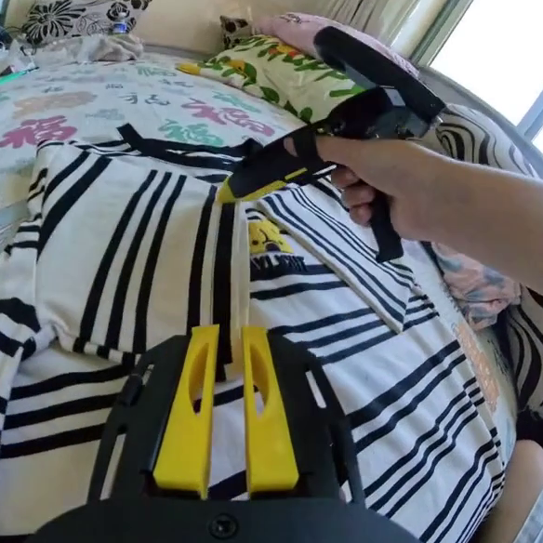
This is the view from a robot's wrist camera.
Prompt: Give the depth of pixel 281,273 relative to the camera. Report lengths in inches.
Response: 9.3 in

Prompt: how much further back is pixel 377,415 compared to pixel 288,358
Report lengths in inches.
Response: 3.6 in

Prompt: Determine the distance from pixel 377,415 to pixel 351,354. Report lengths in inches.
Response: 2.2 in

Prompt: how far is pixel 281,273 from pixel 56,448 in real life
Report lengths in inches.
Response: 8.4 in

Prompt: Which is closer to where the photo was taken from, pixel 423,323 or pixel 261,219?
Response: pixel 261,219

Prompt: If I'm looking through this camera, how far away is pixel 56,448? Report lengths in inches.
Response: 3.3 in

